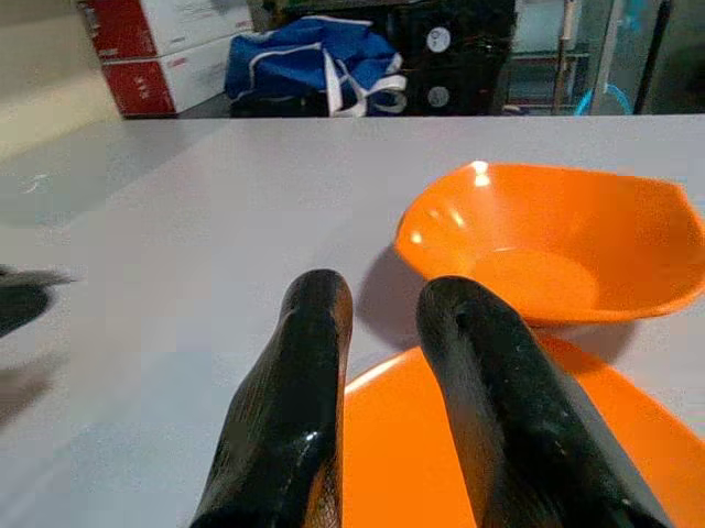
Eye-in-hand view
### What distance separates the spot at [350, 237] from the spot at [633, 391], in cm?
My estimate is 24 cm.

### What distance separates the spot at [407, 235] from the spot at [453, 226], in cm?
My estimate is 6 cm.

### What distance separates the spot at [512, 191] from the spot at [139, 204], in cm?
My estimate is 40 cm.

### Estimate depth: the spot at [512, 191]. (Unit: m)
0.35 m, roughly.

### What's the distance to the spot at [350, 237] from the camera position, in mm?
About 387 mm.

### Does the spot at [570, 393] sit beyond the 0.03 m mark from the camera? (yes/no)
yes

